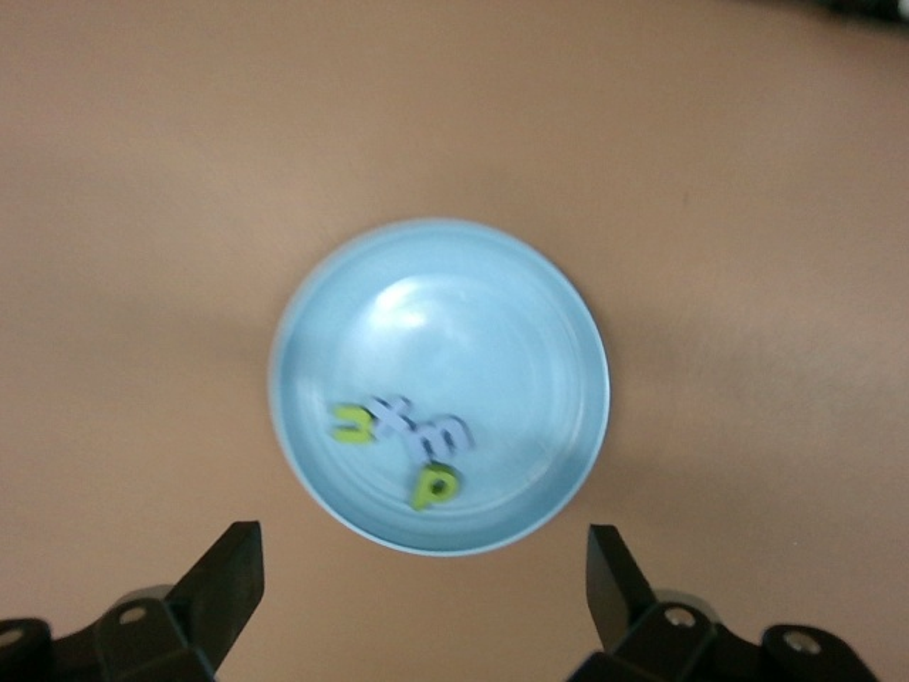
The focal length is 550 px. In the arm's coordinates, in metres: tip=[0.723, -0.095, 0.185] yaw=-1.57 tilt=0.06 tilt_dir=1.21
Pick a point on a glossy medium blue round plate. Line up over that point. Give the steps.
Glossy medium blue round plate: pixel (436, 384)
Going straight down, the gripper lands at: (457, 428)
Error right in the picture ≈ -0.013 m
Error up in the picture ≈ 0.027 m
Picture right, in the arm's axes = (cos(yaw), sin(yaw)) = (cos(-1.57), sin(-1.57)) = (0.001, -1.000)
Picture up, in the arm's axes = (-sin(yaw), cos(yaw)) = (1.000, 0.001)
Move = error right · picture right + error up · picture up = -0.013 · (0.001, -1.000) + 0.027 · (1.000, 0.001) = (0.027, 0.013) m
New position = tip + move = (0.723, -0.095) + (0.027, 0.013) = (0.750, -0.082) m
Distance to move = √(0.027² + 0.013²) = 0.030 m
Already lined up (within 0.02 m)? 0.030 ≥ 0.02, so no
